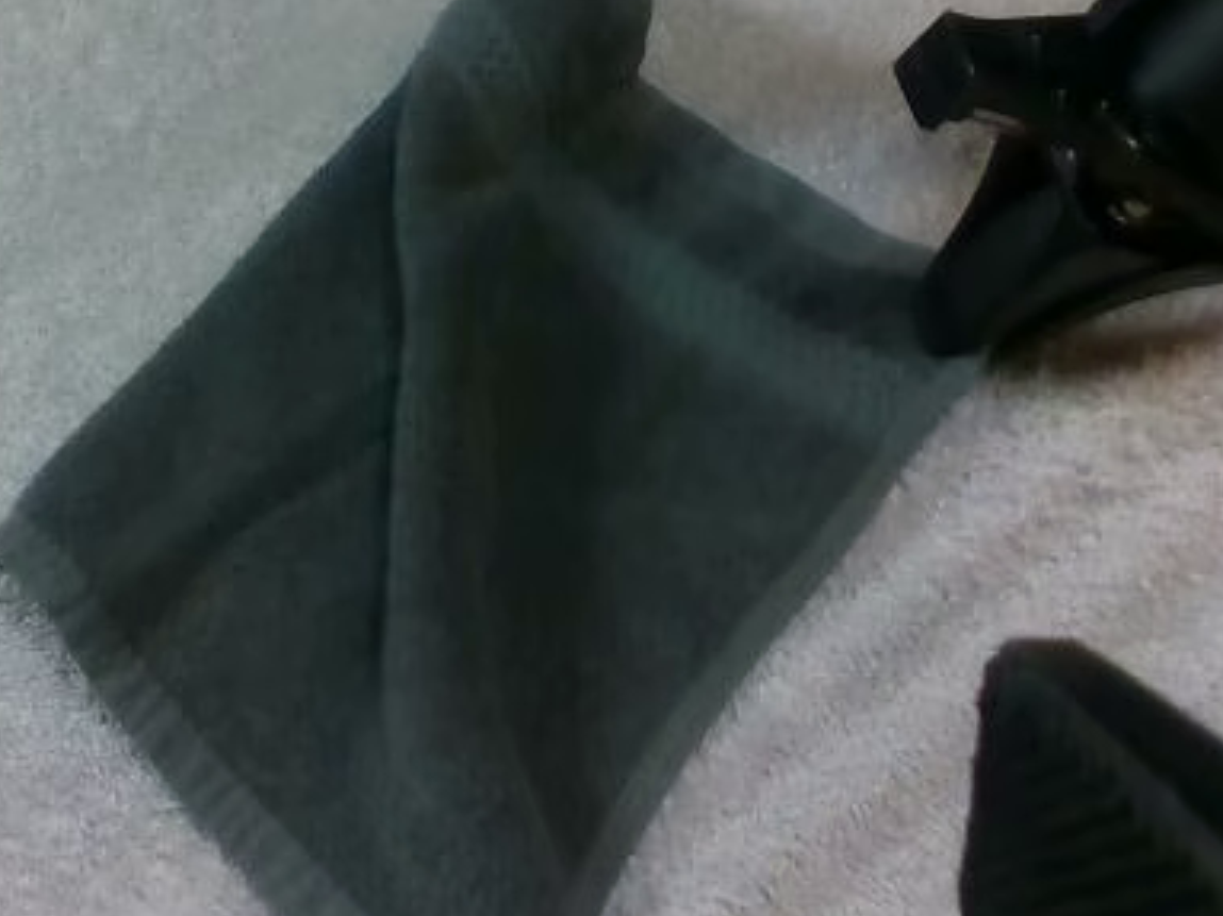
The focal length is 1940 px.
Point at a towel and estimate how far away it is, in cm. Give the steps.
Pixel: (426, 547)
Edges: (253, 249), (738, 674)
Apparent size = √((738 − 253)² + (674 − 249)²) = 645 px
True size ≈ 17.3 cm
Depth = focal length × true size ÷ apparent size = 1940 × 17.3 ÷ 645 = 52.0 cm
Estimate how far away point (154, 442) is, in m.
0.499
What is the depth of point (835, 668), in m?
0.454
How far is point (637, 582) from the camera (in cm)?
46.8
